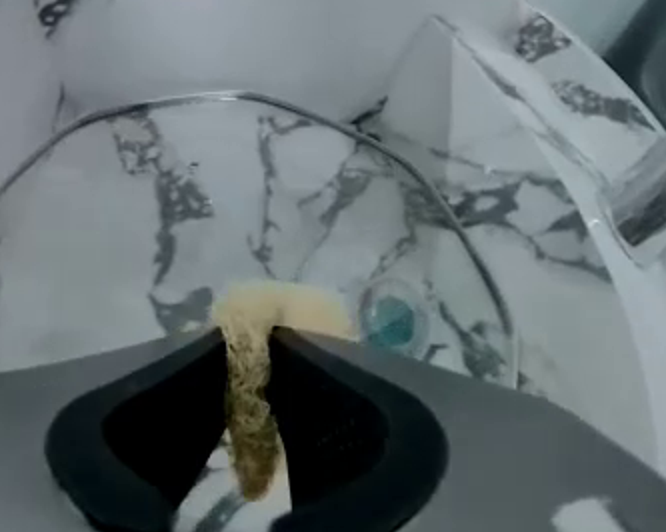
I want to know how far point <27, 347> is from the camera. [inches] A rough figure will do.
5
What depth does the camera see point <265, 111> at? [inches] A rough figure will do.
10
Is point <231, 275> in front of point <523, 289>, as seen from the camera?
No.
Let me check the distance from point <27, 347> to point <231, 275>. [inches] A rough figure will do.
6
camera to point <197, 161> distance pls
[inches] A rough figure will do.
9
